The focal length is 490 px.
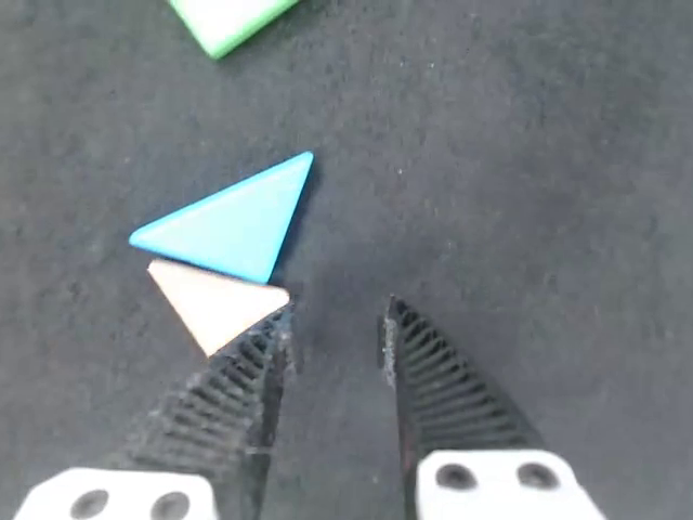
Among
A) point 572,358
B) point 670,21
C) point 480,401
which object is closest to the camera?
point 480,401

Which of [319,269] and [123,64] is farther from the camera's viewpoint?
[319,269]

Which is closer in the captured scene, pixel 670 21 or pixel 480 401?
pixel 480 401

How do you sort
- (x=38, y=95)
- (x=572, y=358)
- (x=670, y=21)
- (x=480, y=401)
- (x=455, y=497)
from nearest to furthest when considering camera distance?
(x=455, y=497), (x=480, y=401), (x=38, y=95), (x=670, y=21), (x=572, y=358)

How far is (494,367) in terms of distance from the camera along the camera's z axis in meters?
0.154

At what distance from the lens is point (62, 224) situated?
0.399 ft

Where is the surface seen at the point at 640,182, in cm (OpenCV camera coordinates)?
(8.9, -2.1, 14.6)

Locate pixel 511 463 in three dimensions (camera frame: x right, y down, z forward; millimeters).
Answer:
(27, 33, 77)

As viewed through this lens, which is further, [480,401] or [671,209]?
[671,209]

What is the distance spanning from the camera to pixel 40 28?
0.361 ft

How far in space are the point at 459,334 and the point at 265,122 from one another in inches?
3.27

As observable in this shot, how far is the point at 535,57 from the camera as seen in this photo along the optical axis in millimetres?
131

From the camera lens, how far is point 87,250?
12.4cm

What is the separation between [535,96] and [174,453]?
0.122 m

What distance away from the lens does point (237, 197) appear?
11.9 cm

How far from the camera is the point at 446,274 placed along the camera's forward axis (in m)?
0.143

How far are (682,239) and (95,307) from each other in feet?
0.567

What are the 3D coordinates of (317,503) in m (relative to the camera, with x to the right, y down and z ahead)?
(-0.007, 0.079, 0.156)

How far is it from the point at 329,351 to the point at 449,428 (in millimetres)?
60

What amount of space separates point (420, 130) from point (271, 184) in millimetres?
43

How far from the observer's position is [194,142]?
12.2cm

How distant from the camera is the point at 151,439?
84 millimetres

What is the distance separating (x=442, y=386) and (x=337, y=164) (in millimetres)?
63
